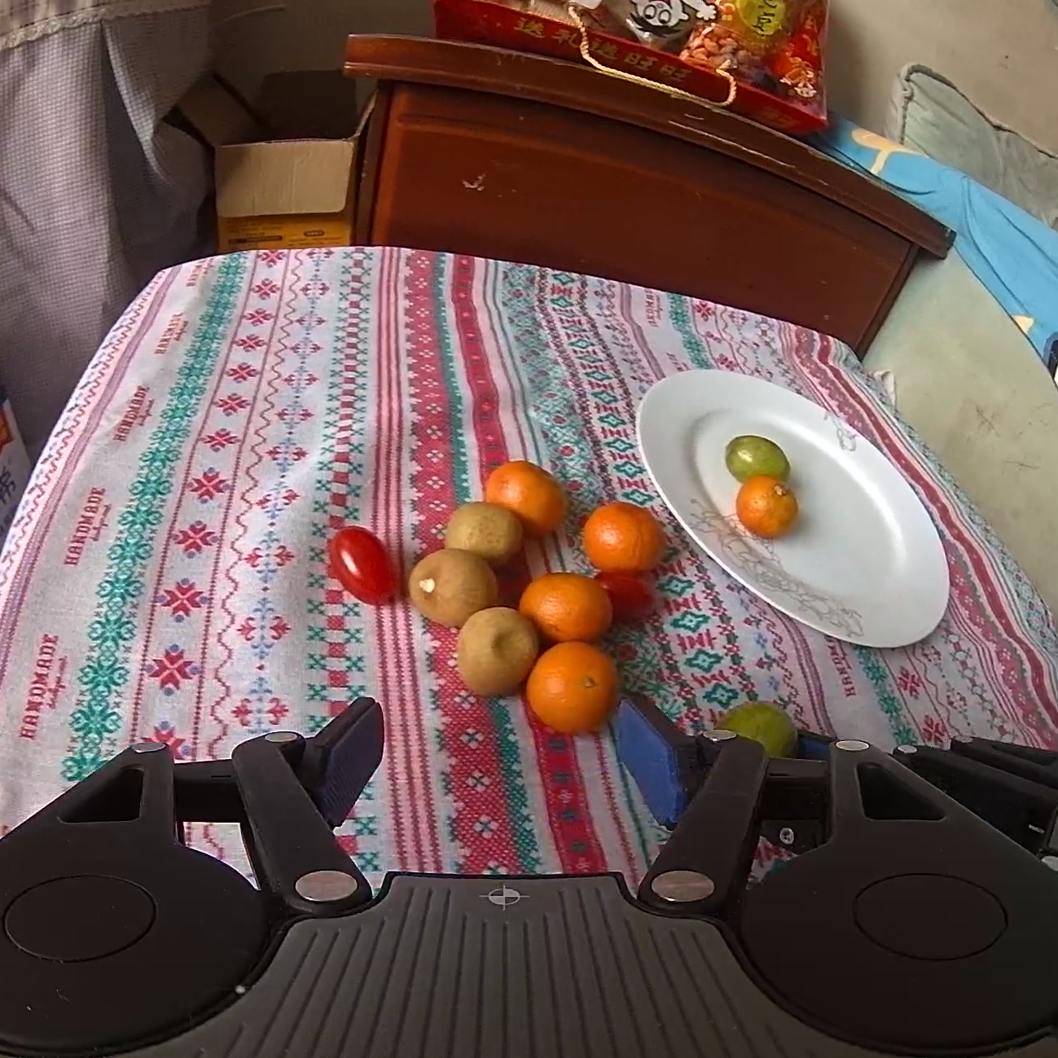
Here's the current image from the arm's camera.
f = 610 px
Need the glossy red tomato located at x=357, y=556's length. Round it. 3 cm
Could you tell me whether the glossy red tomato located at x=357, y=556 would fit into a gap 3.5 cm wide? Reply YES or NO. YES
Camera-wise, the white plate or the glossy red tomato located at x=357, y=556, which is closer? the glossy red tomato
